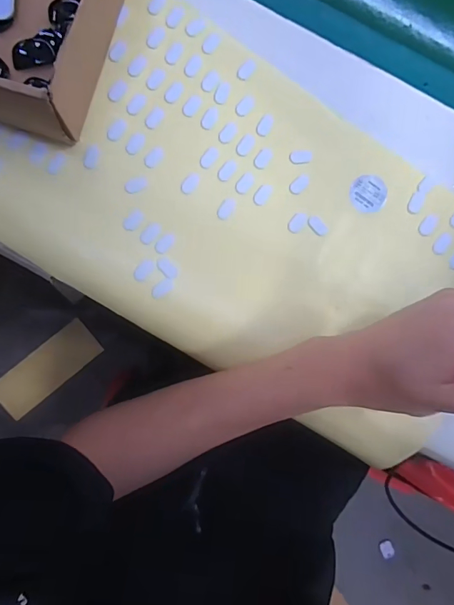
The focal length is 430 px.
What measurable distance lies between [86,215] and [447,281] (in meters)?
0.29

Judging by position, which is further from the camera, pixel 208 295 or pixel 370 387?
pixel 208 295

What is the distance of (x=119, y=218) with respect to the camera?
32.2 cm

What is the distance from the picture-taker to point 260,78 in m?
0.34

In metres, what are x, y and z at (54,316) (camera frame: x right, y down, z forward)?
(-0.418, 0.033, 1.036)

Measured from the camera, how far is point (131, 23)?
333 mm

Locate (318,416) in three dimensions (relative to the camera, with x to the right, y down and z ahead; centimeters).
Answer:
(7.8, 9.8, 37.6)

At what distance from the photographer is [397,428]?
1.108 ft

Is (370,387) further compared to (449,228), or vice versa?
(449,228)

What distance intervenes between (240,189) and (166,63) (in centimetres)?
11.5

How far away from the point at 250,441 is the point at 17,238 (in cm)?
29.6

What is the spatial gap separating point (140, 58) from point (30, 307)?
31.99 inches

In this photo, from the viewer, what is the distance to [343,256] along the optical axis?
346 mm

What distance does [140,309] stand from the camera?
321 mm

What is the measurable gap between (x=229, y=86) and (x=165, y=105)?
5.4 cm

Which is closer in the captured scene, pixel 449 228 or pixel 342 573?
pixel 449 228

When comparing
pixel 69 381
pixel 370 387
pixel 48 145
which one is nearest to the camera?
pixel 370 387

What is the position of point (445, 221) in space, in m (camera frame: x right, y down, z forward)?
(0.173, -0.065, 0.348)

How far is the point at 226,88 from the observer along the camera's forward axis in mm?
339

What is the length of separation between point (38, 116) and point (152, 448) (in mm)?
245

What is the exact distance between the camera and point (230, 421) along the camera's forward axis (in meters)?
0.32

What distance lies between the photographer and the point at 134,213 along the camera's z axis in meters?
0.33

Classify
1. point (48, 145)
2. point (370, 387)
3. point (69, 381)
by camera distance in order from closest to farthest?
point (370, 387) < point (48, 145) < point (69, 381)
